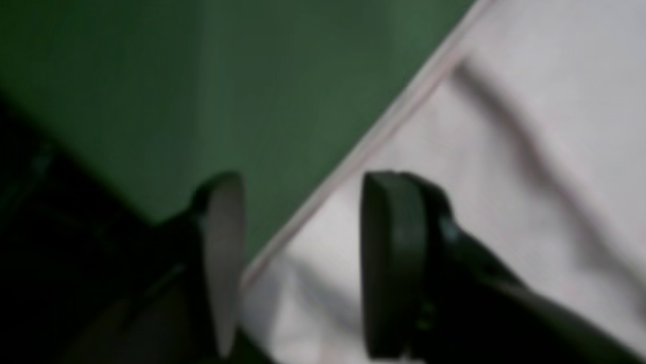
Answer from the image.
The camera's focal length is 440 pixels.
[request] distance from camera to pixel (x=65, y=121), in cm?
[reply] 17.8 cm
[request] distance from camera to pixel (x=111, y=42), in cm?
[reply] 18.0 cm
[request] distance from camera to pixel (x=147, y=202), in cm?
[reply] 17.9 cm
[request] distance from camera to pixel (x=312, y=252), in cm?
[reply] 18.1 cm
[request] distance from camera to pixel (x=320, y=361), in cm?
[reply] 17.5 cm
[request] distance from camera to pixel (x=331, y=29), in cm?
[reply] 18.6 cm
